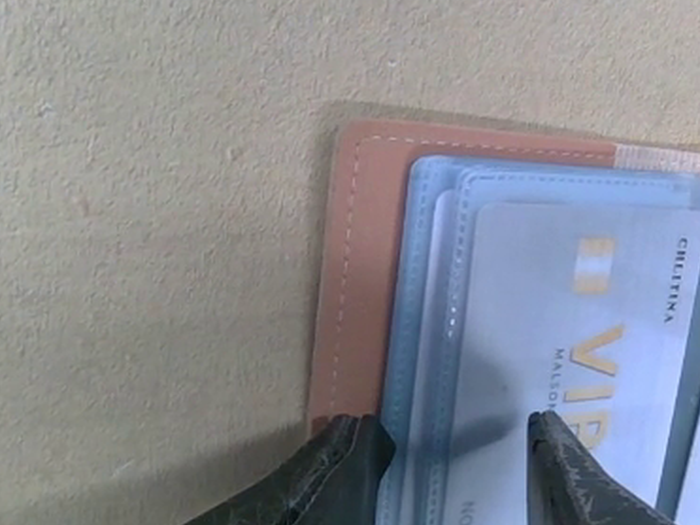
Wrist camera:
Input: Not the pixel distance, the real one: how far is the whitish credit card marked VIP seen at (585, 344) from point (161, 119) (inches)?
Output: 3.4 in.
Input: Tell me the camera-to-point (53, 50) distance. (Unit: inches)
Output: 5.0 in.
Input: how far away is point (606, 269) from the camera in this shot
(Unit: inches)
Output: 6.0 in.
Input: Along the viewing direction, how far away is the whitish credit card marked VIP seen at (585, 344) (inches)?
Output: 6.1 in.
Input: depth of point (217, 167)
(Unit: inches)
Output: 5.4 in.
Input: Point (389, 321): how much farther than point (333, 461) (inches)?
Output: 1.4 in.
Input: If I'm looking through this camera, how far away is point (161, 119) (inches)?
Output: 5.2 in.
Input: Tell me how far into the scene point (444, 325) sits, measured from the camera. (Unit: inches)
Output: 5.7 in.
